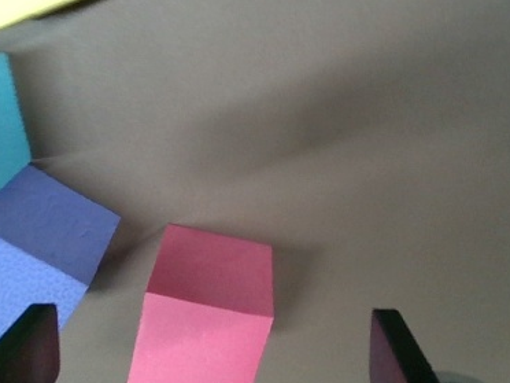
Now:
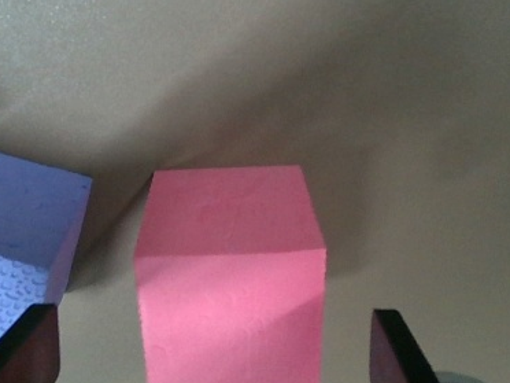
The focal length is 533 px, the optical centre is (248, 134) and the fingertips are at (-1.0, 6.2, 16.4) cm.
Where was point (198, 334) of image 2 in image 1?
[172, 353]
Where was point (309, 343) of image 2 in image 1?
[246, 376]
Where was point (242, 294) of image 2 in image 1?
[210, 333]
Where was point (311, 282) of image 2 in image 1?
[258, 337]
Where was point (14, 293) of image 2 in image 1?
[60, 295]
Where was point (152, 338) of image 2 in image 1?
[141, 348]
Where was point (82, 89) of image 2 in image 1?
[132, 154]
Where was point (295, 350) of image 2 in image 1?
[235, 379]
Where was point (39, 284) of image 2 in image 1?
[78, 294]
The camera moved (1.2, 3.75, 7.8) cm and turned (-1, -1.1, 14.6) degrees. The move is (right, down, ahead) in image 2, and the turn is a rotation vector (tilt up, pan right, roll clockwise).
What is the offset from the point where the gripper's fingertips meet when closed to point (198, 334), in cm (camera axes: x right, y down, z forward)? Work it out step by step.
Same point in image 1: (172, 353)
Lens distortion: small
With the camera's turn undone = (172, 353) rotated by (1, 1.1, -14.6) degrees = (239, 353)
Disparity in x = 239 − 198 = 41 px
Pixels from centre = 239 − 248 = -9 px
Depth = (focal length × move right − pixels from centre × move ahead) / disparity = (533 × 1.2 − (-9) × 7.8) / 41 = (639.6 − (-70.2)) / 41 = 709.8 / 41 = 17.3 cm
Right of the camera = (x − centre x) × depth / focal length = (198 − 248) × 17.3 / 533 = -1.6 cm
Down from the camera = (y − centre y) × depth / focal length = (334 − 134) × 17.3 / 533 = 6.5 cm
From the fingertips = (right, down, depth) − fingertips = (-1.6, 6.5, 17.3) − (-1.0, 6.2, 16.4) = (-0.6, 0.3, 0.9) cm
Between the fingers? maybe
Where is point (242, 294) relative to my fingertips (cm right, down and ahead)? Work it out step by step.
Same point in image 1: (210, 333)
Lens distortion: small
With the camera's turn undone = (210, 333) rotated by (1, 1.1, -14.6) degrees = (270, 324)
Disparity in y = 324 − 294 = 30 px
Pixels from centre = 324 − 134 = 190 px
Depth = (focal length × move down − pixels from centre × move ahead) / disparity = (533 × 3.75 − 190 × 7.8) / 30 = (1998.75 − 1482) / 30 = 516.75 / 30 = 17.2 cm
Right of the camera = (x − centre x) × depth / focal length = (242 − 248) × 17.2 / 533 = -0.2 cm
Down from the camera = (y − centre y) × depth / focal length = (294 − 134) × 17.2 / 533 = 5.2 cm
From the fingertips = (right, down, depth) − fingertips = (-0.2, 5.2, 17.2) − (-1.0, 6.2, 16.4) = (0.8, -1.0, 0.8) cm
Between the fingers? maybe
